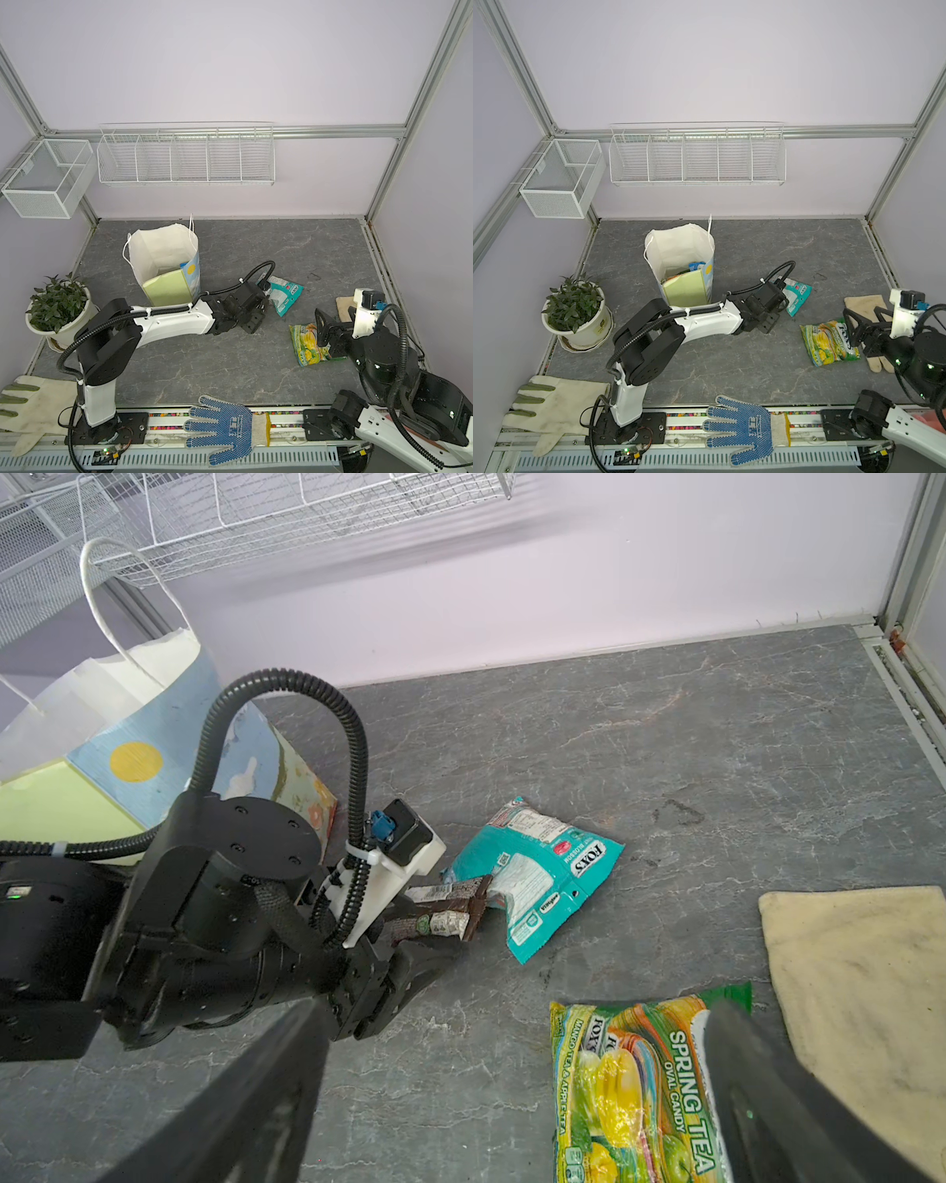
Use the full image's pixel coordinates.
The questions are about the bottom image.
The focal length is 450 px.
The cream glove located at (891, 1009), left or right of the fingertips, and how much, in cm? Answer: Right by 26.5 cm.
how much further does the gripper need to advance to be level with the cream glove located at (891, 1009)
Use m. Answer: 0.143 m.
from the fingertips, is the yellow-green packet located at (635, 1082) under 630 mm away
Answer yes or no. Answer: Yes.
